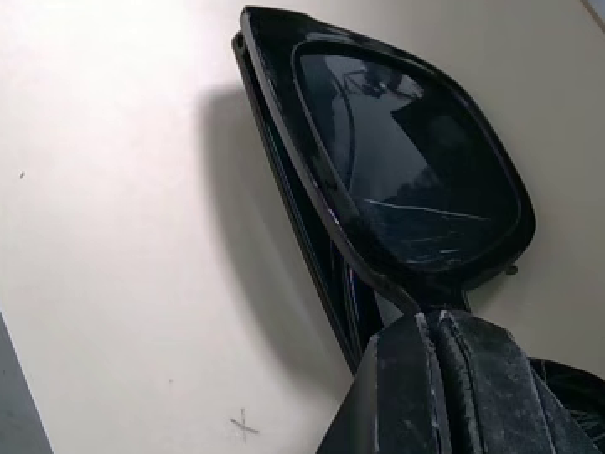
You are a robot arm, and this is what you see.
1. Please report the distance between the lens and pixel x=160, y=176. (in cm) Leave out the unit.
12.6
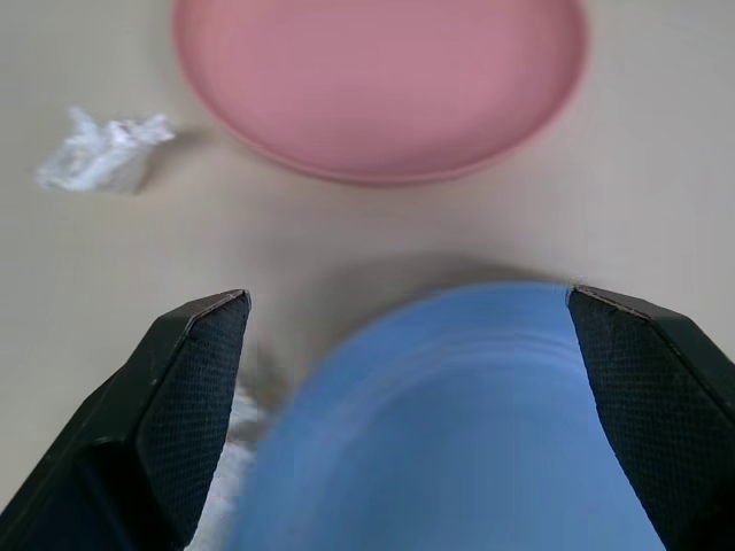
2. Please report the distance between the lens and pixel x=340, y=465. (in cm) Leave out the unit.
16.2
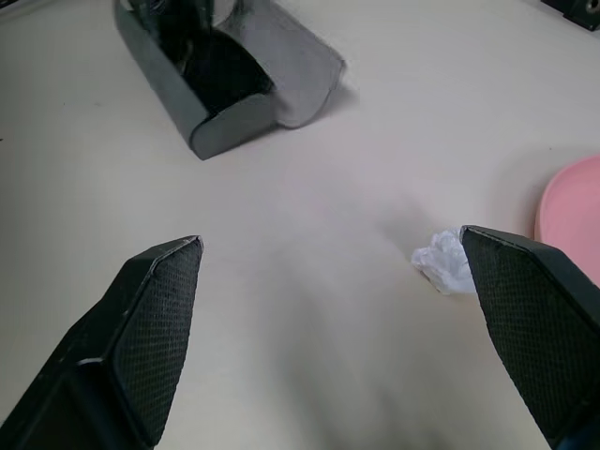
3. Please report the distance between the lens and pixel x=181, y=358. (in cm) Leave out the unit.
8.2
